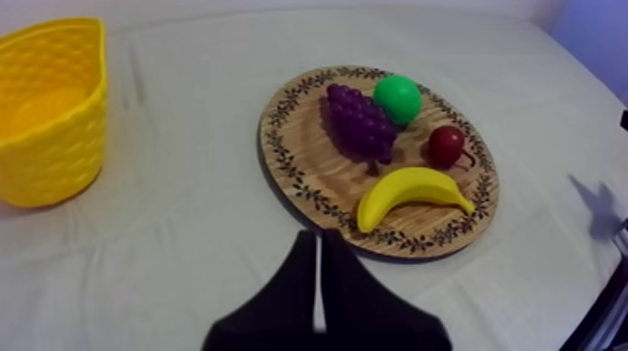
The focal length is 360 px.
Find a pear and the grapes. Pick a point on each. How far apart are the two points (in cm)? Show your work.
Pear: pixel (398, 97), depth ≈ 46.0 cm
Grapes: pixel (361, 122), depth ≈ 41.7 cm
Difference across the image ≈ 7.0 cm
Depth difference = 46.0 - 41.7 = 4.3 cm
Distance = √(difference across the image² + depth difference²) = √(7.0² + 4.3²) = 8.2 cm
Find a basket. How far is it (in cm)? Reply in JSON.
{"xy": [47, 106], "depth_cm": 39.0}
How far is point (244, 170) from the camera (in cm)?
40.6
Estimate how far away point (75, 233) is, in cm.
31.2
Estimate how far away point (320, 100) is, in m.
0.498
